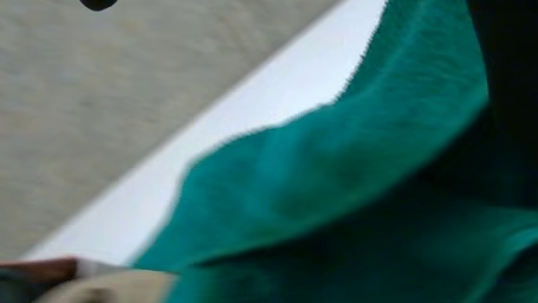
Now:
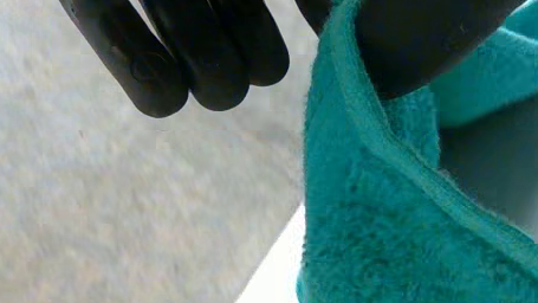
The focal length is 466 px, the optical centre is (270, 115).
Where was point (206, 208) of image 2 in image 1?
[139, 48]
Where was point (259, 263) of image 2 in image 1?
[183, 127]
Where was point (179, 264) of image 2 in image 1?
[91, 100]
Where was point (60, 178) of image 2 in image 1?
out of view
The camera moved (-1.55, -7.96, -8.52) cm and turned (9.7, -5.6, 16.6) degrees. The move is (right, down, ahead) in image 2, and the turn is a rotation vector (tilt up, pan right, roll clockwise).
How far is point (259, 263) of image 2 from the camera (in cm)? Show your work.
In image 1: (183, 127)
Lens distortion: small
Corrected for the turn = (183, 127) rotated by (-9.7, 5.6, -16.6) degrees = (246, 224)
Parallax in y = 224 - 263 = -39 px
Pixels from centre = 224 - 115 = 109 px
Depth = (focal length * move down - pixels from centre * move ahead) / parallax = (466 * (-7.96) - 109 * (-8.52)) / (-39) = (-3709.36 - (-928.68)) / (-39) = -2780.68 / (-39) = 71.3 cm
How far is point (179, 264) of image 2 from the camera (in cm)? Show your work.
In image 1: (91, 100)
Lens distortion: small
Corrected for the turn = (91, 100) rotated by (-9.7, 5.6, -16.6) degrees = (153, 222)
Parallax in y = 222 - 264 = -42 px
Pixels from centre = 222 - 115 = 107 px
Depth = (focal length * move down - pixels from centre * move ahead) / parallax = (466 * (-7.96) - 107 * (-8.52)) / (-42) = (-3709.36 - (-911.64)) / (-42) = -2797.72 / (-42) = 66.6 cm
